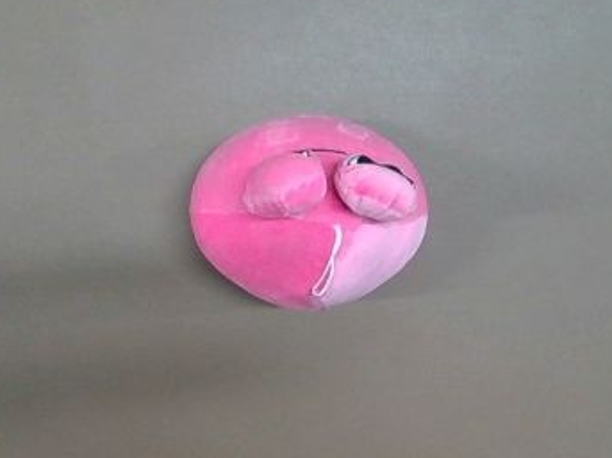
1. What would you say the width of the toy at (x=307, y=204) is? Roughly is fine. Write numbers in words.
one hundred eighty-five millimetres
